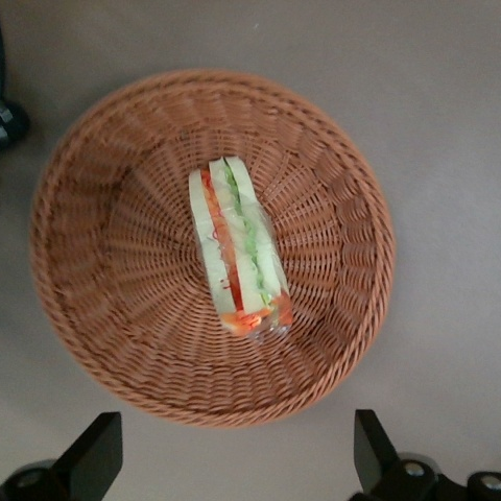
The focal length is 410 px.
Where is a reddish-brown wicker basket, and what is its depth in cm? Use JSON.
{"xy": [123, 289], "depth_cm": 35.1}
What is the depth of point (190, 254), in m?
0.35
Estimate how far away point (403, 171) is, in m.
0.36
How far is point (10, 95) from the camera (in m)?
0.33
